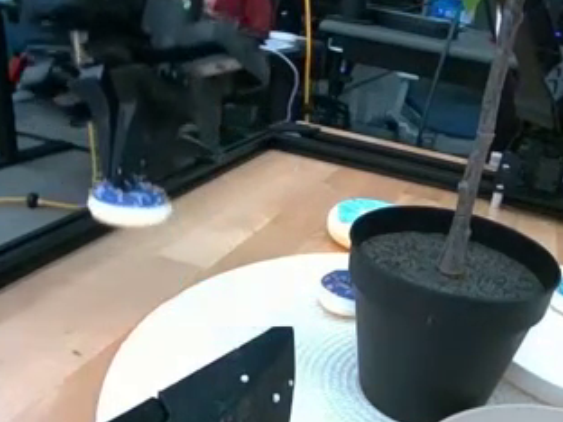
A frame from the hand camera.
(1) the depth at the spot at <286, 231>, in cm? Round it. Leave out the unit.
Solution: 57
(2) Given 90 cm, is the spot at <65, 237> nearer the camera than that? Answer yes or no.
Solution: Yes
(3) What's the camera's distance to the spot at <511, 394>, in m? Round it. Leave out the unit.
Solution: 0.35
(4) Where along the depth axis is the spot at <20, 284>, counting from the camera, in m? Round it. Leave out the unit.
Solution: 0.45
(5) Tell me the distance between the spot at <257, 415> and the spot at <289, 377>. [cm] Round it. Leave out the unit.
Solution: 2
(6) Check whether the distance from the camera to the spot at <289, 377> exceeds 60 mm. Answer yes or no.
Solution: Yes
